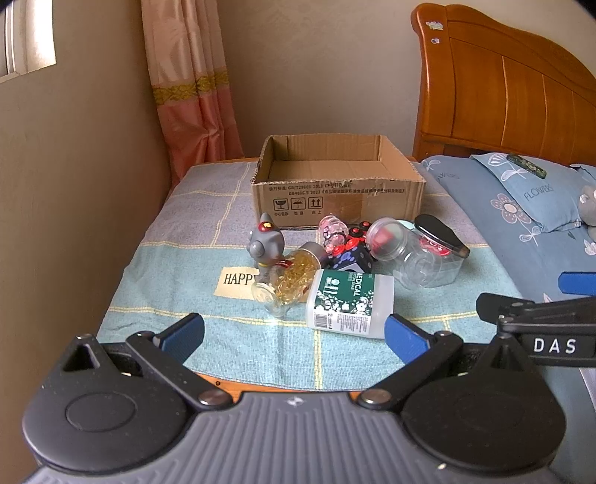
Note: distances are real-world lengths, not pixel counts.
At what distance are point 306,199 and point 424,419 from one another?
0.350 m

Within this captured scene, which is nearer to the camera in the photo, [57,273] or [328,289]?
[328,289]

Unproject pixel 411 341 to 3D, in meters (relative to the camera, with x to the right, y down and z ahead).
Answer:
(0.049, 0.039, 0.106)

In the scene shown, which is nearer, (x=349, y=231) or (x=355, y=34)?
(x=349, y=231)

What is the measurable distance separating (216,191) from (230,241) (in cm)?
16.1

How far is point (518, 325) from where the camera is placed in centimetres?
8.4

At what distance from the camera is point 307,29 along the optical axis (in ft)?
2.584

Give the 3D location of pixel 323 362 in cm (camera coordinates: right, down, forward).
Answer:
(2.7, 10.8, 25.1)

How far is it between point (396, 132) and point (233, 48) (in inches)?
29.25

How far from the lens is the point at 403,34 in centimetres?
75.8

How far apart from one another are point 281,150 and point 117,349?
0.551 m

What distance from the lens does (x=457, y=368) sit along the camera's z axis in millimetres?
82

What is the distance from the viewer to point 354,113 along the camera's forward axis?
1.001 meters

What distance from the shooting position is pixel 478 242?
0.376 metres

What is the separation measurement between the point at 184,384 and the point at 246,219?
38.9 cm

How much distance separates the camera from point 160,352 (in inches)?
3.14

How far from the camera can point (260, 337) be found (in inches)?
10.83

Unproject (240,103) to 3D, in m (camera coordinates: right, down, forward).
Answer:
(-0.216, -0.583, 0.982)

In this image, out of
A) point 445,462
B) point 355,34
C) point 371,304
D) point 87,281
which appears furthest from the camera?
point 355,34

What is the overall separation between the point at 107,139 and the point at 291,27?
75.5 centimetres

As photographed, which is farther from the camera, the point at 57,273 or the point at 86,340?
the point at 57,273

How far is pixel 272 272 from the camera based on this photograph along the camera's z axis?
0.319 metres

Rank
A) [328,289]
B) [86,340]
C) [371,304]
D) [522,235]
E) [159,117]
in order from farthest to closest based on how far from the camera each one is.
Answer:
[159,117]
[522,235]
[328,289]
[371,304]
[86,340]
